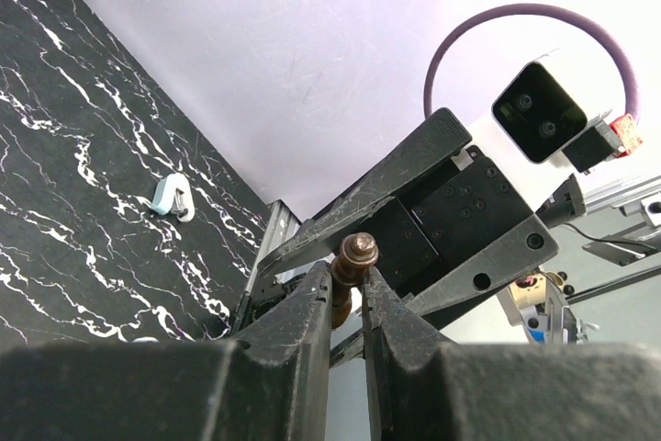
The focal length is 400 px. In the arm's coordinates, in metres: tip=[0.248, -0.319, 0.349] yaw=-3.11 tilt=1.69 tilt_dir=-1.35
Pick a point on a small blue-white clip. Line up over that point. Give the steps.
Small blue-white clip: pixel (172, 201)
Spot straight below the gripper: left of the picture
Error right in the picture ≈ 0.037 m
Error up in the picture ≈ 0.330 m
Picture right, in the arm's axes = (cos(yaw), sin(yaw)) = (cos(-3.11), sin(-3.11)) = (-1.000, -0.032)
Picture up, in the arm's axes = (-sin(yaw), cos(yaw)) = (0.032, -1.000)
Move = error right * picture right + error up * picture up = 0.037 * (-1.000, -0.032) + 0.330 * (0.032, -1.000) = (-0.026, -0.331) m
New position = tip + move = (0.248, -0.319) + (-0.026, -0.331) = (0.222, -0.650) m
Length of the move = sqrt((-0.026)^2 + (-0.331)^2) = 0.332 m
Already lined up (within 0.02 m)? 0.332 >= 0.02, so no
